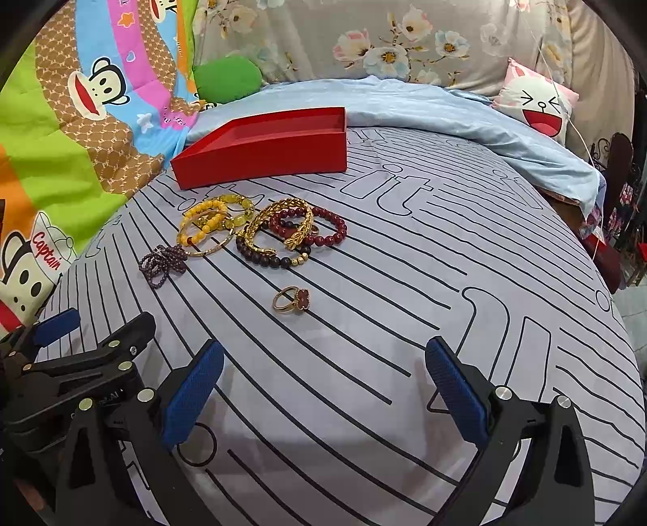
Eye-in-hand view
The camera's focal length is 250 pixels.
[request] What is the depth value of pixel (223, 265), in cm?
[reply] 19.2cm
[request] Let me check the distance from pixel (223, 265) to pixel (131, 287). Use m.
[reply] 0.100m
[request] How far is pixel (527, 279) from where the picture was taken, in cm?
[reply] 15.3cm
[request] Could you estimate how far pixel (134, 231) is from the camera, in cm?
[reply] 24.9cm
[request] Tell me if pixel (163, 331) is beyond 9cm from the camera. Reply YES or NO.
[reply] YES
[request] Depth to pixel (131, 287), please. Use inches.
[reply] 7.2in
